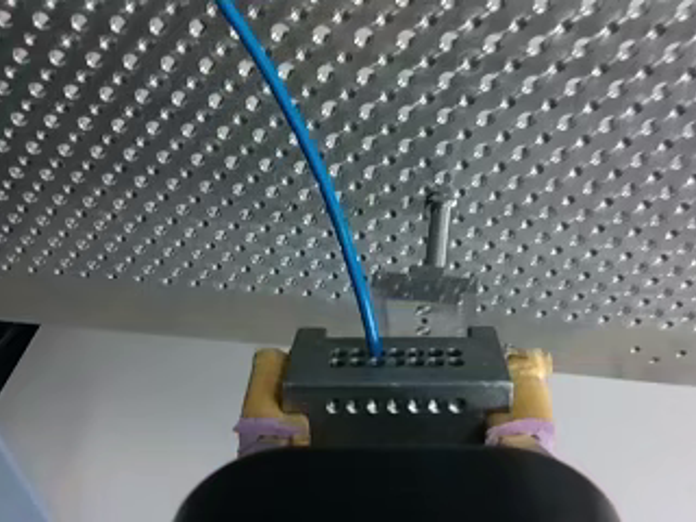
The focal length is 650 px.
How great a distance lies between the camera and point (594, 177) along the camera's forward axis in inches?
13.34

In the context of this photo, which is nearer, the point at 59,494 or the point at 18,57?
the point at 18,57

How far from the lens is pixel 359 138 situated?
0.348 m

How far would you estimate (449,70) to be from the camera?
31.1cm

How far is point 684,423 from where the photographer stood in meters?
0.868

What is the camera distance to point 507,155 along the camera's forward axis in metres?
0.338

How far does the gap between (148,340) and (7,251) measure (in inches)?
24.34

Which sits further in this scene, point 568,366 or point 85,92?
point 568,366

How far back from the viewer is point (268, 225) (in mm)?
411

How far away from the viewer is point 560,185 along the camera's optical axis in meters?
0.347

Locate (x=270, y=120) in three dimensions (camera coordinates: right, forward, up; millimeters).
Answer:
(-40, 350, 74)

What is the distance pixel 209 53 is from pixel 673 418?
0.813 metres

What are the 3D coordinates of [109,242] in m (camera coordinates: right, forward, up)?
(-0.156, 0.444, 0.012)

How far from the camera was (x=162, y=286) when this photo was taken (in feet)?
1.540

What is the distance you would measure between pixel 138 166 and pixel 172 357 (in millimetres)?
702

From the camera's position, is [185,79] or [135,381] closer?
[185,79]

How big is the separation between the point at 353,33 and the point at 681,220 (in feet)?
0.662

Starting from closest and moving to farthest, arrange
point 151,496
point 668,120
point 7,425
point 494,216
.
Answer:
point 668,120 < point 494,216 < point 151,496 < point 7,425

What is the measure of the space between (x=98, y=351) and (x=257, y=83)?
836 mm

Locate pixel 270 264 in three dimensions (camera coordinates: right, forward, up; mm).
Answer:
(-50, 432, -2)

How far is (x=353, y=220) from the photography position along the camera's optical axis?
0.391m

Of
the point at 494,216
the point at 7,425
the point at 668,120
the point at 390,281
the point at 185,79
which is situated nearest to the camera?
the point at 390,281

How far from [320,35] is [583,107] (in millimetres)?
130
